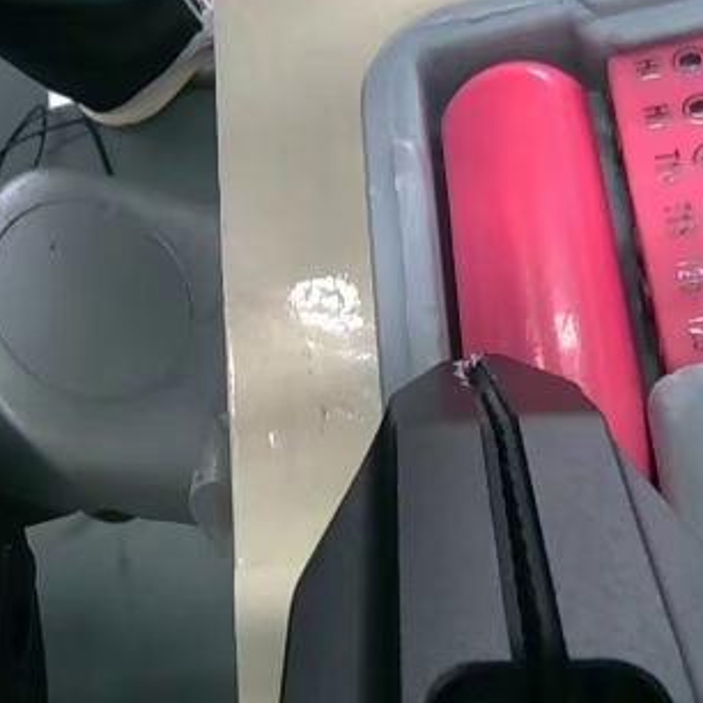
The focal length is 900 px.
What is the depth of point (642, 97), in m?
0.123
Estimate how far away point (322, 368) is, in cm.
13.6
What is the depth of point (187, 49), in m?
1.095
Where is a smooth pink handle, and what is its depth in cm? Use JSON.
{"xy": [529, 242], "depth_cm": 11.5}
